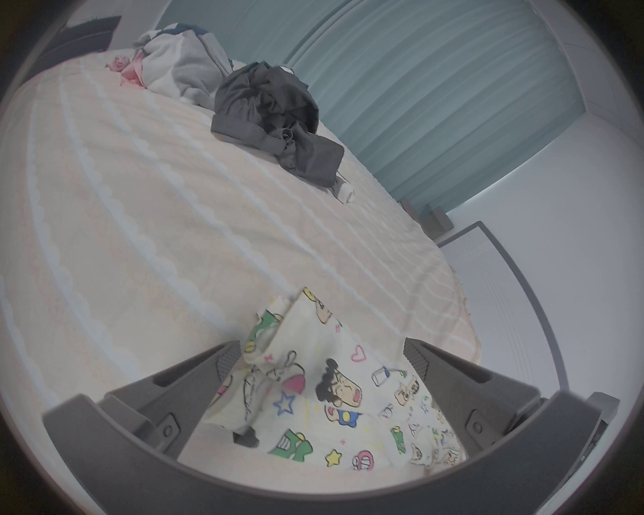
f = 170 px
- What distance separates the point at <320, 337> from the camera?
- around 147 millimetres
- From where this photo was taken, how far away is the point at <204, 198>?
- around 178 millimetres
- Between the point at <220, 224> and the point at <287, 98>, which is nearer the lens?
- the point at <220, 224>
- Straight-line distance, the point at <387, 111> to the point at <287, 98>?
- around 1126 millimetres
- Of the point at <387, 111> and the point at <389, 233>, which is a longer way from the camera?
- the point at <387, 111>
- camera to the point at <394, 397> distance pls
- around 189 millimetres
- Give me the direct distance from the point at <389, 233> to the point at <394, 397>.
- around 510 millimetres
